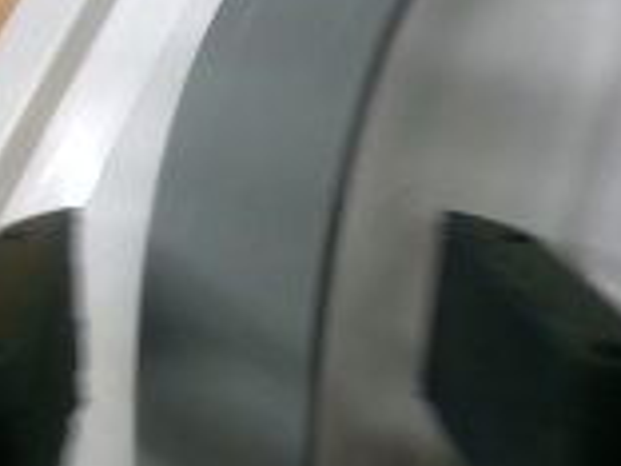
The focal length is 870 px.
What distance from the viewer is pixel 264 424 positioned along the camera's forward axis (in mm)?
102

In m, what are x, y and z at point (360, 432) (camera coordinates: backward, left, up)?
(-0.119, -0.006, -0.027)

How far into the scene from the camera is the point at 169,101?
6.33 inches

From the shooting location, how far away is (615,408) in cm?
7.4

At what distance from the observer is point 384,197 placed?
0.144 m

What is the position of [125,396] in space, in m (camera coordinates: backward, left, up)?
(-0.137, 0.030, -0.026)

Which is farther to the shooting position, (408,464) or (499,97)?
(499,97)

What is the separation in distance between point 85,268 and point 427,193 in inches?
2.34

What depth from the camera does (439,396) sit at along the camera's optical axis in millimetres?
99

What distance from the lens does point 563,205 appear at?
0.138m

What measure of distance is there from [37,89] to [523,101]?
9.1 centimetres

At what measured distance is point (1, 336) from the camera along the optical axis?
0.243 ft

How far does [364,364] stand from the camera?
0.390 feet

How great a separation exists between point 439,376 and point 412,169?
53 mm

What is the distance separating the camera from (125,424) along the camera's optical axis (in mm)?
135

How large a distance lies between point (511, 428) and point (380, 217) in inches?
2.47

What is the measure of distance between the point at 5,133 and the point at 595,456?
0.129m

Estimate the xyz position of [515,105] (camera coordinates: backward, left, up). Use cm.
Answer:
(-14.6, -3.2, 2.0)

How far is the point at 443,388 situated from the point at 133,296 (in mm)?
64
